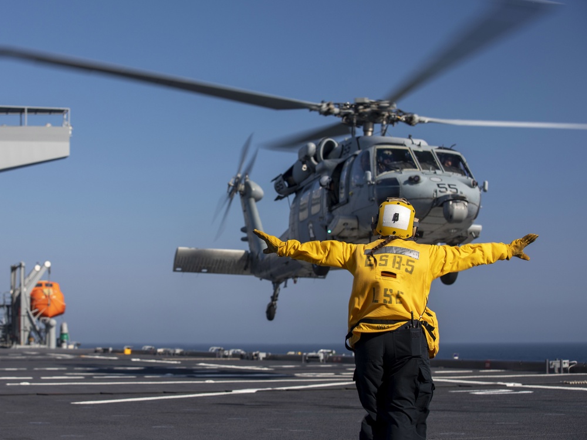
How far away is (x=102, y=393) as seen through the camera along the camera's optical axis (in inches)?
488

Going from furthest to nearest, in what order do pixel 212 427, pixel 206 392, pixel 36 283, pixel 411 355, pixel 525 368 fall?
pixel 36 283 → pixel 525 368 → pixel 206 392 → pixel 212 427 → pixel 411 355

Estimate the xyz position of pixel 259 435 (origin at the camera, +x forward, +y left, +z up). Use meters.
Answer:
(7.25, 0.34, -2.18)

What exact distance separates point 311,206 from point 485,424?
11.0 metres

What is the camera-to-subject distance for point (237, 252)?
24.4 m

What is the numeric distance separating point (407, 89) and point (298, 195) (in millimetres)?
4599

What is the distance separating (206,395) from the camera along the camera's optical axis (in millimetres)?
12203

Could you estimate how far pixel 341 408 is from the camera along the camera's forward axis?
33.3ft

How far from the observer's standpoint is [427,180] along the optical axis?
15672mm

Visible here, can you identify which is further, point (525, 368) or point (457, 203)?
point (525, 368)

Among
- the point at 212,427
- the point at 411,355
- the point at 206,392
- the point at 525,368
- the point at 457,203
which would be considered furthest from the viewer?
the point at 525,368

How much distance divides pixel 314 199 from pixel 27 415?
10477 millimetres

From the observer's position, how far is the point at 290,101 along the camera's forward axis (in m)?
17.3

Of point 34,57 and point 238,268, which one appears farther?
point 238,268

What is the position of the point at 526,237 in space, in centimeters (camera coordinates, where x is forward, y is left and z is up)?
(521, -169, -13)

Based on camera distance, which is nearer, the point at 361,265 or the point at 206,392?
the point at 361,265

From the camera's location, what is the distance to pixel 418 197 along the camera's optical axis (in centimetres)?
1536

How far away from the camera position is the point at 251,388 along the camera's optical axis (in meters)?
13.9

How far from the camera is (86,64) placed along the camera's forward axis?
14609 millimetres

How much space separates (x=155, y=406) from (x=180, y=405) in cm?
37

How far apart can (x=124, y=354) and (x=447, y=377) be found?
3018 centimetres

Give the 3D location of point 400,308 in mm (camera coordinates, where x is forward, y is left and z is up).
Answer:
(4969, -739, -617)

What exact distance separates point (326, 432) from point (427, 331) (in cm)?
287
